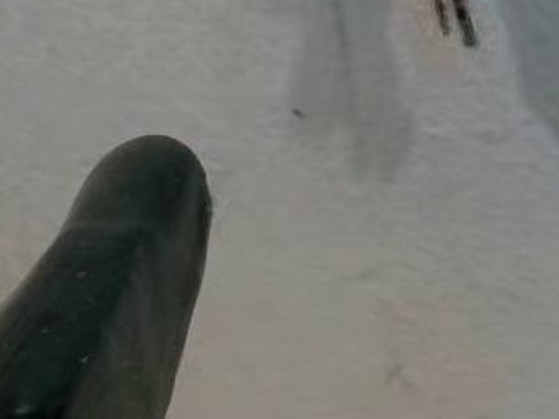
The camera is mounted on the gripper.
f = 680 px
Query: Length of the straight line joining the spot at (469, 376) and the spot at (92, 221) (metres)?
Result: Approx. 0.177 m
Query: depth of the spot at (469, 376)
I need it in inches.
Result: Approx. 8.9 in
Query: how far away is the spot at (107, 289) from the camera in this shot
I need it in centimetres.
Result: Approx. 7.0 cm
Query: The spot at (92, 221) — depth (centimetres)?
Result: Approx. 8.0 cm
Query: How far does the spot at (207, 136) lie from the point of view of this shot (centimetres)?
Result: Approx. 21.1 cm
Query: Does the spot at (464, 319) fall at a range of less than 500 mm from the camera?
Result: Yes
